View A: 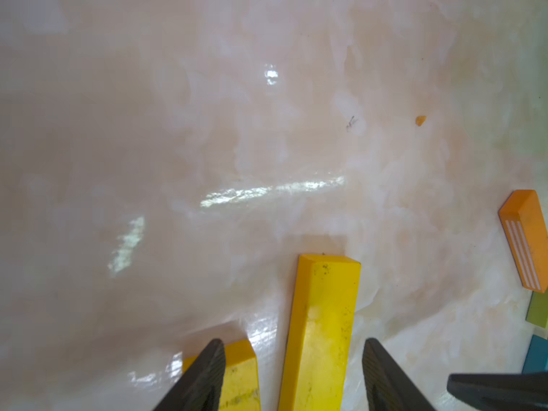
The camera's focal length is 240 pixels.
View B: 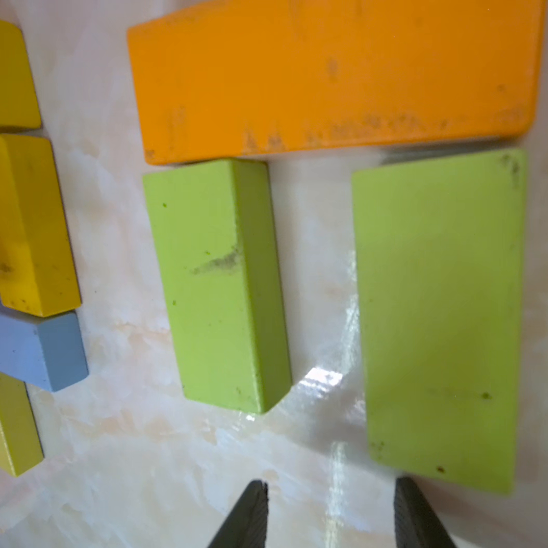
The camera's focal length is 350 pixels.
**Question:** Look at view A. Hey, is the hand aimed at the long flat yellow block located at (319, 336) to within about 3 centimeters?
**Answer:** Yes

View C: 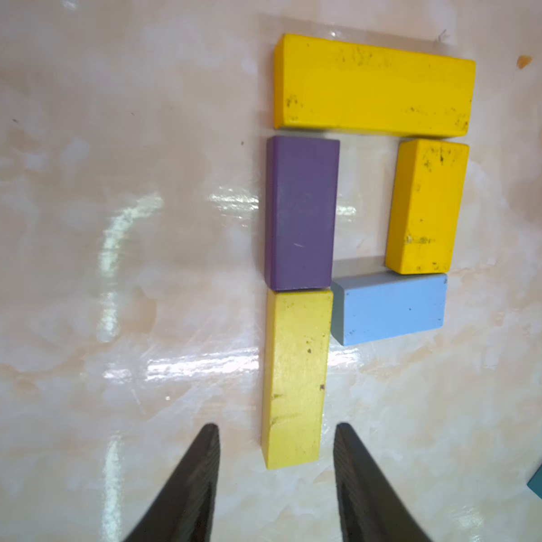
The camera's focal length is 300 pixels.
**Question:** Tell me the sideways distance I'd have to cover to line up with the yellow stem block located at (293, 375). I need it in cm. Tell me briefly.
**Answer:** About 0.7 centimeters to the right, I think.

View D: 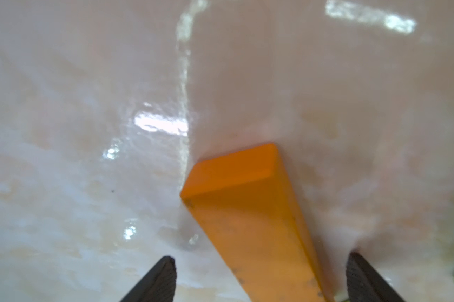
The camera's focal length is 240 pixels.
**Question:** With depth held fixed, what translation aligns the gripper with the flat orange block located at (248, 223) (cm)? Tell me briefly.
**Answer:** Move 0.3 centimeters to the left and 3.7 centimeters up.

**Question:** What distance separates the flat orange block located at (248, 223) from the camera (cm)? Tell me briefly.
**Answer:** 6.8 centimeters, roughly.

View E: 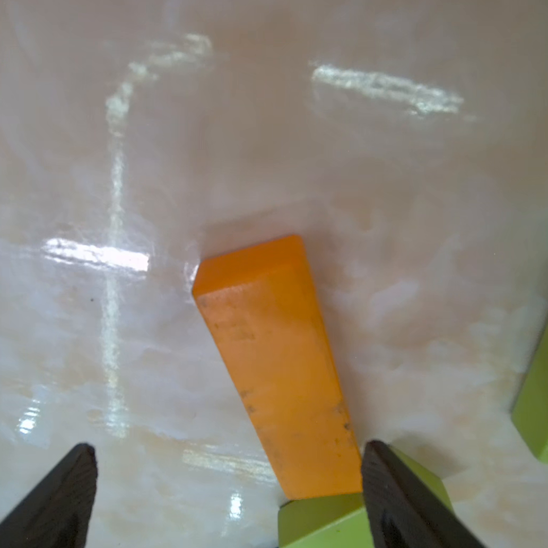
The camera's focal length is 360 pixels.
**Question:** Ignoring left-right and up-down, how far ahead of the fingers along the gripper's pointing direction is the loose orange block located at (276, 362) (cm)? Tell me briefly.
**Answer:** 1.2 centimeters more.

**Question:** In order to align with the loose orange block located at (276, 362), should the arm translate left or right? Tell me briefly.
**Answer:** Right, that's it.

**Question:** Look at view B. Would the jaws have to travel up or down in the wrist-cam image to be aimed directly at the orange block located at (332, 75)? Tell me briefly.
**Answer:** Up, toward the orange block located at (332, 75).

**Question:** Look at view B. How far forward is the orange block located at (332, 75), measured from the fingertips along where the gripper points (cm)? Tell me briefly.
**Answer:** 1.3 centimeters along the approach axis.

